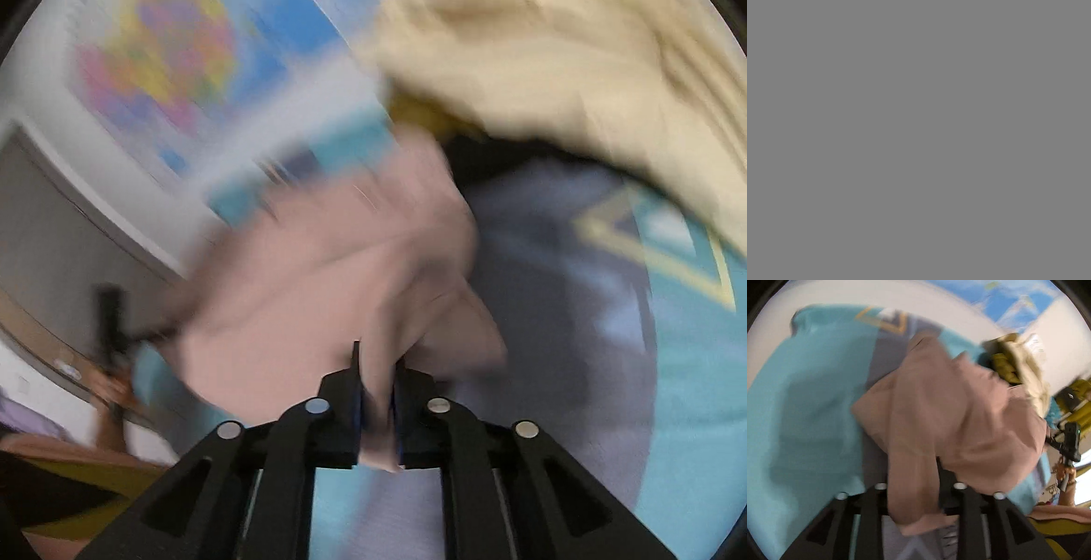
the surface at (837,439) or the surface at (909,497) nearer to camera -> surface at (909,497)
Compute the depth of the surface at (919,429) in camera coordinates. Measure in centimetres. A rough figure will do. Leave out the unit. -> 10
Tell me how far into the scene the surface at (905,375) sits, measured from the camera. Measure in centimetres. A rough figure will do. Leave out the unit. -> 12
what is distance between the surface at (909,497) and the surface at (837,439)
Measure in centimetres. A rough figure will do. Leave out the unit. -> 9
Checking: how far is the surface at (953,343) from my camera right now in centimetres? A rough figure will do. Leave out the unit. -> 34
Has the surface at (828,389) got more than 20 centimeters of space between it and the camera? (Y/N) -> N
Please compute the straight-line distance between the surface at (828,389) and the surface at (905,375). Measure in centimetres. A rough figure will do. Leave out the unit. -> 10
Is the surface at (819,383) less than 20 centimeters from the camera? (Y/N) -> Y
